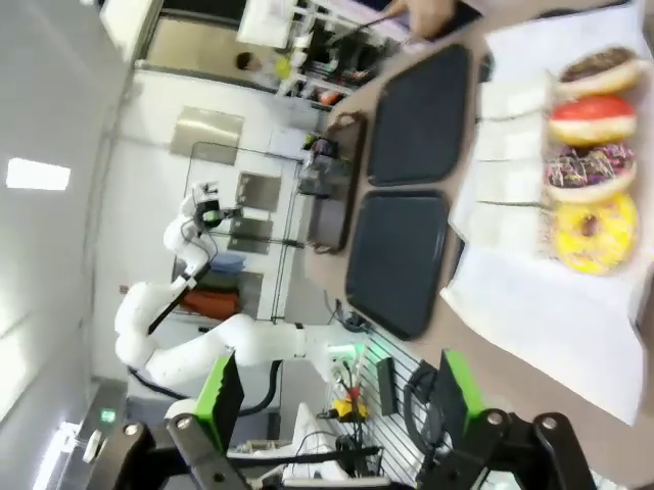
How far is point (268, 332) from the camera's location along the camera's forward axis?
3.415 ft

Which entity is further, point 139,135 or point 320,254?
point 139,135

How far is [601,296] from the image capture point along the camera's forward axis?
279 millimetres

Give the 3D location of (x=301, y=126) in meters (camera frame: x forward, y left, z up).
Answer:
(4.008, 0.338, 1.427)

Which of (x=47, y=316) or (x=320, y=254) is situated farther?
(x=47, y=316)

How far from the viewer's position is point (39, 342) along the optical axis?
2.24 meters

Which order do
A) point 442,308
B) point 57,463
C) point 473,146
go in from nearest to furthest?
point 473,146, point 442,308, point 57,463

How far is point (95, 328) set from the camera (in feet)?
11.34

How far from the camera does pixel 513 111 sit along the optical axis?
42.0 centimetres

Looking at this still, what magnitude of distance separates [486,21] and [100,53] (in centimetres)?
343.3

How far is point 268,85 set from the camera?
371.2 centimetres

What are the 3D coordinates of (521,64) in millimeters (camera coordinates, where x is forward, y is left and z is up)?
(406, -253, 251)

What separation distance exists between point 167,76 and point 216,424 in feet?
14.07

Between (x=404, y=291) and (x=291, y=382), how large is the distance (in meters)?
3.57

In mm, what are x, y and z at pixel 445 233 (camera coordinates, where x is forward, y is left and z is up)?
(550, -173, 30)

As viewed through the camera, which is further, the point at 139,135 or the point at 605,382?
the point at 139,135

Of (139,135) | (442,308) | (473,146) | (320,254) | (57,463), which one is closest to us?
(473,146)

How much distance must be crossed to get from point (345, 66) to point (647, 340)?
3.06 m

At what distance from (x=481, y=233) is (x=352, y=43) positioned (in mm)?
2984

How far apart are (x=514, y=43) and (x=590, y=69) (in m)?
0.18

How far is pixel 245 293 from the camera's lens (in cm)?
401.6

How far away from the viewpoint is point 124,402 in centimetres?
333.5

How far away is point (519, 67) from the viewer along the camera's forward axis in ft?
1.35
